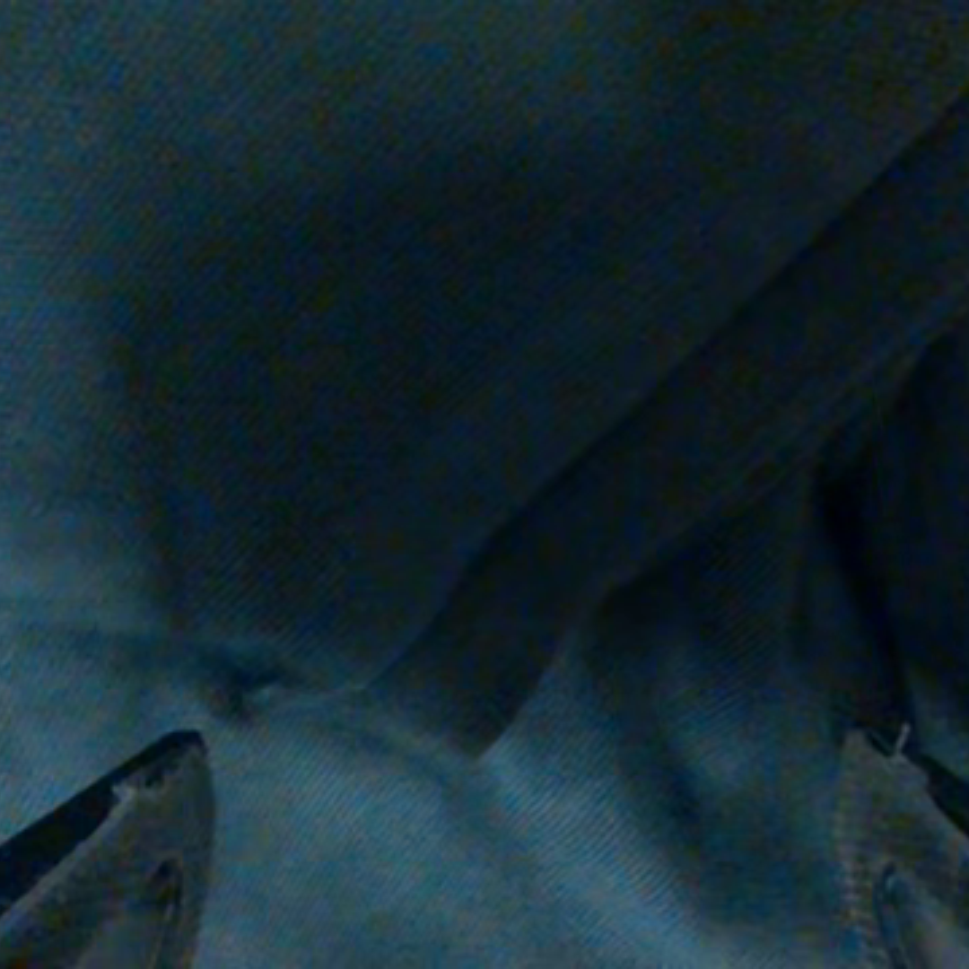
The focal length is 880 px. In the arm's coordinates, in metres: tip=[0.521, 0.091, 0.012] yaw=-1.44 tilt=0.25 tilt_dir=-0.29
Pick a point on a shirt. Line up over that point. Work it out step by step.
Shirt: at (555, 539)
Going straight down, the gripper lands at: (504, 725)
Gap right in the image ≈ 0.005 m
Gap up in the image ≈ 0.025 m
Image right, in the arm's axes = (cos(yaw), sin(yaw)) = (cos(-1.44), sin(-1.44)) = (0.130, -0.991)
Image up, in the arm's axes = (-sin(yaw), cos(yaw)) = (0.991, 0.130)
Move = gap right · image right + gap up · image up = 0.005 · (0.130, -0.991) + 0.025 · (0.991, 0.130) = (0.025, -0.002) m
Goal = tip + move = (0.521, 0.091) + (0.025, -0.002) = (0.546, 0.089) m
Length of the move = √(0.025² + (-0.002)²) = 0.025 m
Lined up before the move (within 0.02 m)? 0.025 ≥ 0.02, so no
